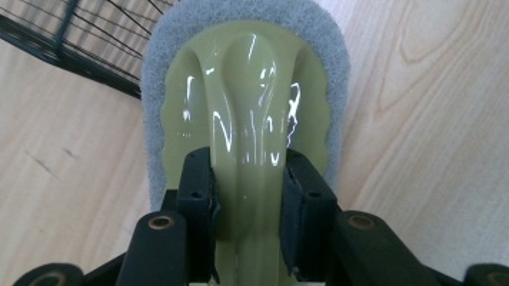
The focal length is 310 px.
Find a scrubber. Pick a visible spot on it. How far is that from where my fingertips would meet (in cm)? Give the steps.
Where the fingertips would meet: at (238, 176), depth ≈ 11.4 cm
Scrubber: at (246, 67), depth ≈ 8.8 cm
Forward = object depth - fingertip depth = 8.8 - 11.4 = -2.6 cm
Right of the fingertips ≈ 0.0 cm
Down from the fingertips ≈ -3.2 cm
Total distance = √(forward² + right² + down²) = √((-2.6)² + 0.0² + (-3.2)²) = 4.1 cm
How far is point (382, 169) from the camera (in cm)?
16.2
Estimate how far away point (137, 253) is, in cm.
6.2
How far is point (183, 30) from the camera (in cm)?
10.0
